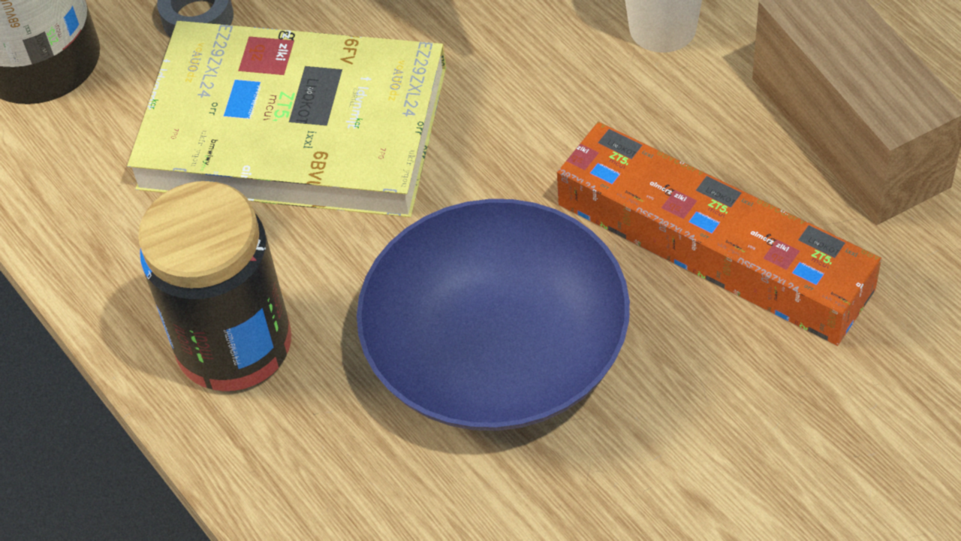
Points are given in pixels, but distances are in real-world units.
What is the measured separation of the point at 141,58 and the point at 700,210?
1.381 feet

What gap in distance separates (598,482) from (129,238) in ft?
1.172

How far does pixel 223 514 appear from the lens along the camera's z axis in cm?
112.8

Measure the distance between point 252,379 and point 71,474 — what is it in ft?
2.628

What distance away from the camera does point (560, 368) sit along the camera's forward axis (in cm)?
116.5

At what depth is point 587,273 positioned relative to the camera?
3.882 ft

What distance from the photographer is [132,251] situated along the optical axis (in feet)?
4.077

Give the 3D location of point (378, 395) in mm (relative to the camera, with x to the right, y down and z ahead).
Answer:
(-63, 77, 1168)

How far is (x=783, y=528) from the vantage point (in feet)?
3.605

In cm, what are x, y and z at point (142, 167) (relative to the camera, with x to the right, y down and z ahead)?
(-22.3, -6.7, 124.9)

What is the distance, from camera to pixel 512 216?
119.9cm

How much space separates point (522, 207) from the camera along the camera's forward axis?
3.912 feet

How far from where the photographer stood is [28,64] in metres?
1.288

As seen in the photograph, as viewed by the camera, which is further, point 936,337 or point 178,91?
point 178,91

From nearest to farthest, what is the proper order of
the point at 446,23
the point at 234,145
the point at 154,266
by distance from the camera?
the point at 154,266 < the point at 234,145 < the point at 446,23

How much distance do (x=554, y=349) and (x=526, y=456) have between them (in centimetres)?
7.5

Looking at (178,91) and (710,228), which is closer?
(710,228)
